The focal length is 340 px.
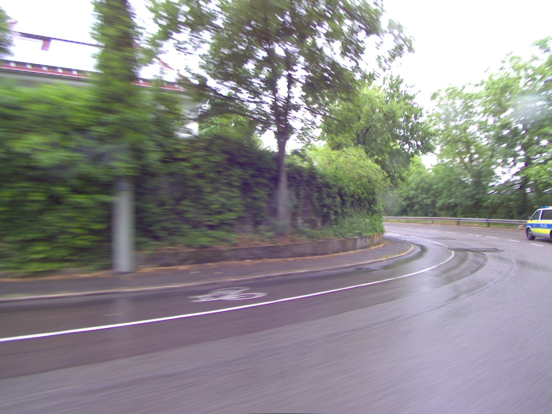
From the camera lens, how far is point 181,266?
28.2 feet

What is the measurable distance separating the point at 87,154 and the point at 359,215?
40.7 ft

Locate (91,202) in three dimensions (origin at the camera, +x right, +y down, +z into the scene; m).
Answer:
(-4.04, -0.09, 7.59)

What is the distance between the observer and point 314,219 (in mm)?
13361

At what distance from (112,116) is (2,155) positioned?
2.14 m

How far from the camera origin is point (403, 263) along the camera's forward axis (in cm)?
1068

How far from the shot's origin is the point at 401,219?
43274mm

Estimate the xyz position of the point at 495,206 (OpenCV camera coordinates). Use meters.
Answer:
(24.26, -0.02, 36.79)

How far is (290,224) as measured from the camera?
40.9 ft

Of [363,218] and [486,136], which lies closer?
[363,218]

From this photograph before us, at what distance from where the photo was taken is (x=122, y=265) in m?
7.70

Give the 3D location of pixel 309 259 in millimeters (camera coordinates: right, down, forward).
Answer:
(1029, 1535, 10210)

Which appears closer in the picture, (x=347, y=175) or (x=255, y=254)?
(x=255, y=254)

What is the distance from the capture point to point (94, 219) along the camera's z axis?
306 inches

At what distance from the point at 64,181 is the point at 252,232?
5233 millimetres

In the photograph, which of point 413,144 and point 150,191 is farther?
point 413,144

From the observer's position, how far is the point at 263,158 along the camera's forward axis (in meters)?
11.1

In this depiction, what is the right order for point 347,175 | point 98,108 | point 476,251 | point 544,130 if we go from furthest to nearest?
point 544,130 → point 347,175 → point 476,251 → point 98,108

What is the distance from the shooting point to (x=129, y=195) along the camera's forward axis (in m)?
8.54

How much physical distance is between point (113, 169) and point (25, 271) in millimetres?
2667

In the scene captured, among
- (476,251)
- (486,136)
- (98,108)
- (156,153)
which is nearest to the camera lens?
(98,108)

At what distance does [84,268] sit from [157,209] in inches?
85.6

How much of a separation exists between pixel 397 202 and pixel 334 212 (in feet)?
122
